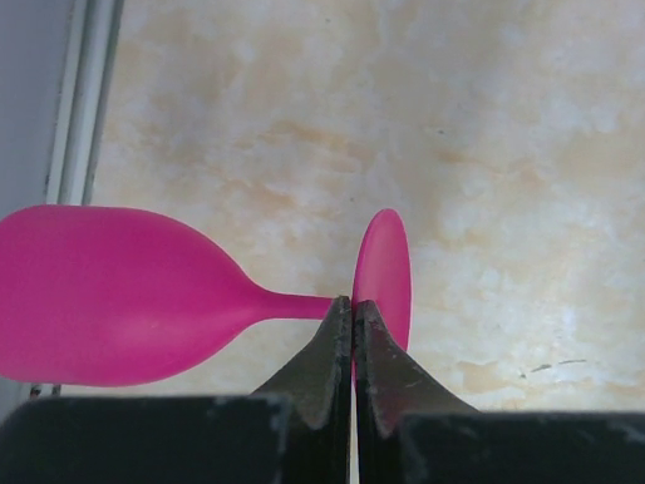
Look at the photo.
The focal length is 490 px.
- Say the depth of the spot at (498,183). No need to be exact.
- Approximately 33 cm
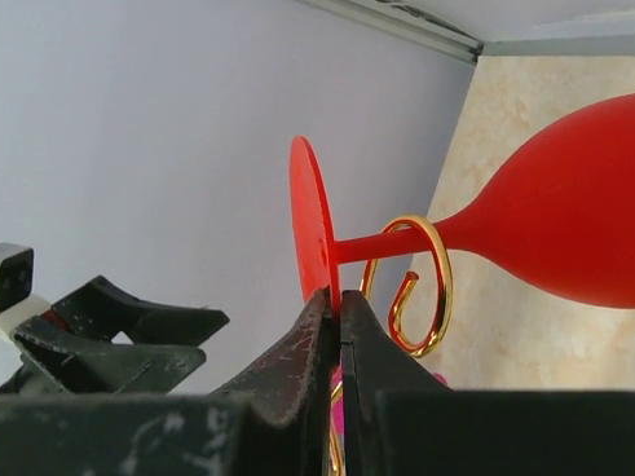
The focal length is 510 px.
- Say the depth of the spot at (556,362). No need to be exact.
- Approximately 45 cm
